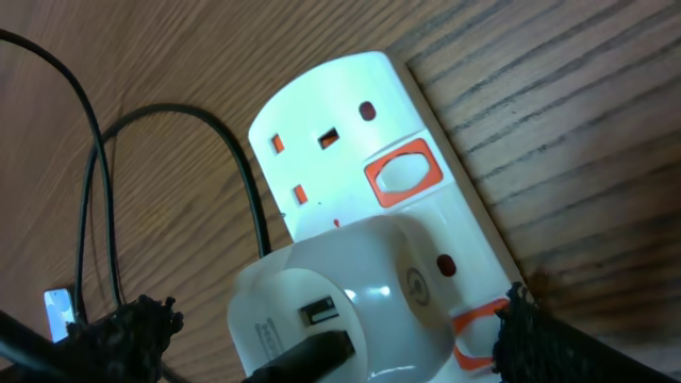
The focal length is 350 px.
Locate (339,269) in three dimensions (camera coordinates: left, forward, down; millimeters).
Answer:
(-1, 86, 20)

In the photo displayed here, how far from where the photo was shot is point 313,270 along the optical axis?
0.089 meters

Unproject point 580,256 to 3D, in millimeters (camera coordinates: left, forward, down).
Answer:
(-75, 106, 21)

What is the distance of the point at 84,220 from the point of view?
29.8cm

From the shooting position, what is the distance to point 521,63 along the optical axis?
11.0 cm

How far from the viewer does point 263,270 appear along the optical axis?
0.105 metres

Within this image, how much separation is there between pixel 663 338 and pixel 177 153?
23.8 centimetres

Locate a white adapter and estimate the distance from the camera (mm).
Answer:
[351, 303], 83 mm

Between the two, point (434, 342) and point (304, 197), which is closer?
point (434, 342)

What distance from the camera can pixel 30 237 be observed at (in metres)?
0.386

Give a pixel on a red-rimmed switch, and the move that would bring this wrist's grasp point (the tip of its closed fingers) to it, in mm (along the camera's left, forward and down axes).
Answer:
(401, 178), offset (-21, 17, -39)

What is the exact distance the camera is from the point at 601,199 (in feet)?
0.333

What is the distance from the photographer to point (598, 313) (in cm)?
10.4

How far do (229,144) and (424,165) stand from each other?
0.115 m

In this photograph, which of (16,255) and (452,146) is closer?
(452,146)

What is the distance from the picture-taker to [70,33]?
0.282m

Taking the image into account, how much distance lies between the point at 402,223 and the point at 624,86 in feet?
0.243

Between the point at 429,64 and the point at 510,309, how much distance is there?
0.086 meters

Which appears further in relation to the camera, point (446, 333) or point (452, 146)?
point (452, 146)
